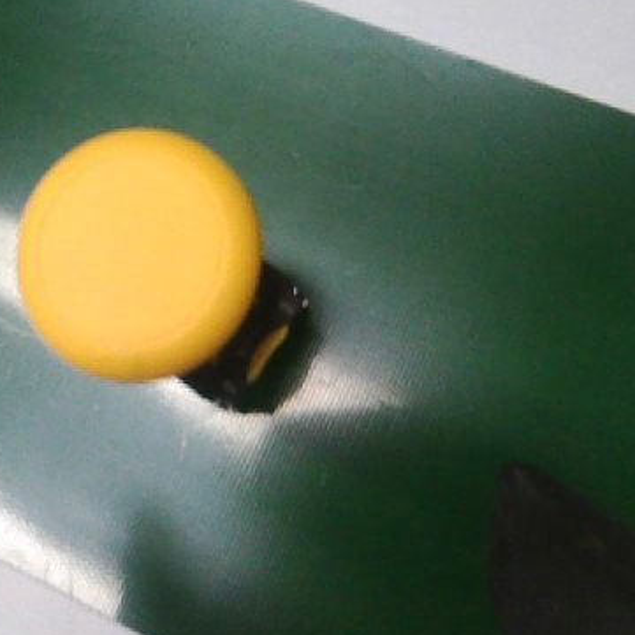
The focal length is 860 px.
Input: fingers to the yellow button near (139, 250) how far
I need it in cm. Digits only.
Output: 4.1
